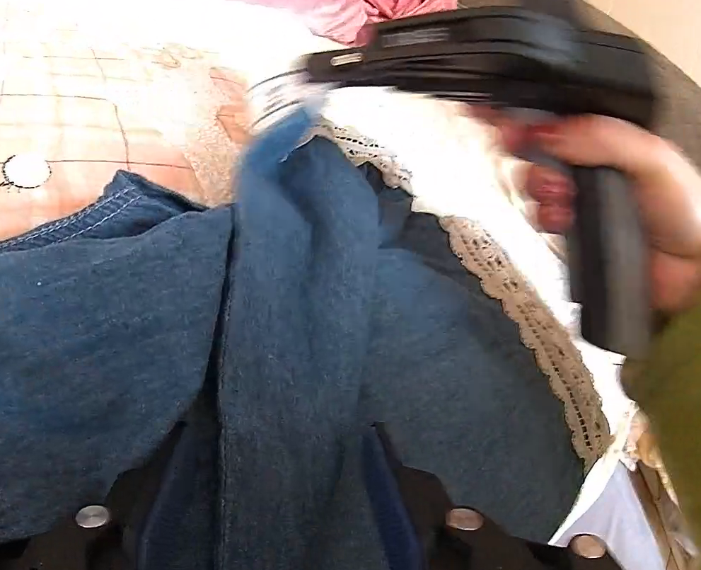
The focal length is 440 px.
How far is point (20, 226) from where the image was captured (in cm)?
13.9

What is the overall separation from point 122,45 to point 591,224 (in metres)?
0.378

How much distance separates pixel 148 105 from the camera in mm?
252

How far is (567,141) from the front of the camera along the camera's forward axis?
0.517 feet

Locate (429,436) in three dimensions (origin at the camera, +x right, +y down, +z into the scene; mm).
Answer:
(33, 59, 164)

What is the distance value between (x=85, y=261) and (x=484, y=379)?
184 millimetres

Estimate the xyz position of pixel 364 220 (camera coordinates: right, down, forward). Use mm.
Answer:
(7, -32, 216)

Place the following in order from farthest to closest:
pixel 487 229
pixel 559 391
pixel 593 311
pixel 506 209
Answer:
1. pixel 506 209
2. pixel 487 229
3. pixel 559 391
4. pixel 593 311

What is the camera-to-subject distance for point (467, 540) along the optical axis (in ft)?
0.224

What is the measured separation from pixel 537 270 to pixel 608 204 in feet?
0.752

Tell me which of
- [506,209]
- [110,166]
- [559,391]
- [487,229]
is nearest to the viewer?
[110,166]

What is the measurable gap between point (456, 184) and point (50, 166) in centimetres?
36.2

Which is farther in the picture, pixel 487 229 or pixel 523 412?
pixel 487 229

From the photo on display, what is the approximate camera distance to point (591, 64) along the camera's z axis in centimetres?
12.4

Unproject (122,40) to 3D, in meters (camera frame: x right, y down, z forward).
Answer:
(-0.196, -0.234, 0.317)

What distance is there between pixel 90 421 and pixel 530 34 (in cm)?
18.2

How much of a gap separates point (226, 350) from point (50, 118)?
0.630 feet

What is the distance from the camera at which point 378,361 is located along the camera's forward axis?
6.87 inches

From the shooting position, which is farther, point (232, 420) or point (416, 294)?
point (416, 294)

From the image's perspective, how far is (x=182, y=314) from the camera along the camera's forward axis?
0.122 m

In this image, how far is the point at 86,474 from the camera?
3.39 inches

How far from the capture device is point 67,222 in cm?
12.7

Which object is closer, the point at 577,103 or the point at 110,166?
the point at 577,103
